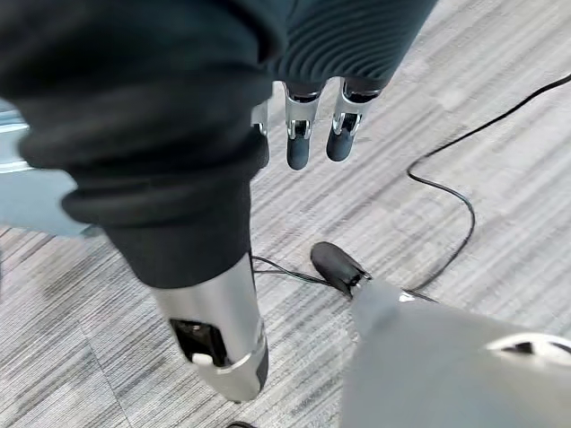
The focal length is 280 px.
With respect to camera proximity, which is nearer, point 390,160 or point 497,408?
point 497,408

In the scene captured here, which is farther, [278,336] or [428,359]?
[278,336]

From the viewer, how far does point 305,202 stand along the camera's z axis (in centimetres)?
62.3

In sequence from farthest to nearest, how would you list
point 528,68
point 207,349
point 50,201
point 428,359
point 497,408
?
1. point 528,68
2. point 50,201
3. point 428,359
4. point 497,408
5. point 207,349

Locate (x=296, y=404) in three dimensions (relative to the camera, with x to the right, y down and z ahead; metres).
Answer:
(0.022, 0.379, 0.549)

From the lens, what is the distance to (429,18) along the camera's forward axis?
710 millimetres

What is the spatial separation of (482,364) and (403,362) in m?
0.044

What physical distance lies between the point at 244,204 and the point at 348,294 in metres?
0.541

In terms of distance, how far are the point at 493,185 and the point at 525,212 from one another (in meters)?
0.081

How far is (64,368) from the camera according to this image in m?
0.597

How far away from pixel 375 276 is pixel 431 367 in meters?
0.449

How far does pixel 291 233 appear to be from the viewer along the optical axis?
2.007 feet

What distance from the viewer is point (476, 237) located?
59.0 centimetres

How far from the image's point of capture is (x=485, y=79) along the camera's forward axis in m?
0.664

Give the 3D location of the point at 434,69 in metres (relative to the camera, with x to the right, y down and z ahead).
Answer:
(0.337, -0.327, 0.676)

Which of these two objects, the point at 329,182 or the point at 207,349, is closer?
the point at 207,349

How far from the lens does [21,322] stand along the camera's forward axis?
632mm

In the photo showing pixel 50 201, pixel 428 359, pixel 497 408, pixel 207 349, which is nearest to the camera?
pixel 207 349

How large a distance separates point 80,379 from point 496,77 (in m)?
1.139

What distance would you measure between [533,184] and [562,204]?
6.6cm

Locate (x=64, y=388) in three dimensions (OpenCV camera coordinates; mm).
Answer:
(-494, 391, 588)

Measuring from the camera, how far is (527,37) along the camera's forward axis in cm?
68.4

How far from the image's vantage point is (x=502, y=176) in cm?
61.5
